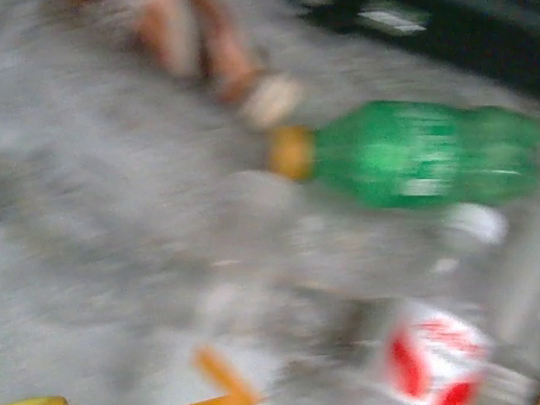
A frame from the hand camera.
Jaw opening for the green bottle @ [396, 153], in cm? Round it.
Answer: 6 cm
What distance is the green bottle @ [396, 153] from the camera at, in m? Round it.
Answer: 0.24 m
